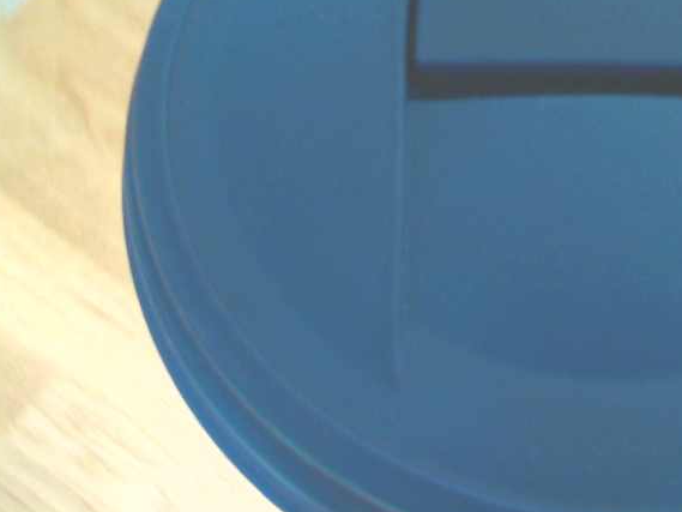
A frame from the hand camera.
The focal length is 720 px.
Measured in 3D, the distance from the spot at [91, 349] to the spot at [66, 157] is 11 cm.
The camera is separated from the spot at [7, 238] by 40 cm.
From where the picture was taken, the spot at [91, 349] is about 41 cm away.
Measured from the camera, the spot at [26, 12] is 39 cm away.
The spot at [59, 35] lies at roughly 40 cm from the camera.
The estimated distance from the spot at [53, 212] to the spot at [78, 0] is 12 cm.
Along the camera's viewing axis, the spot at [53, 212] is 40 cm out.
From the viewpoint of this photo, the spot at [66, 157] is 41 cm away.
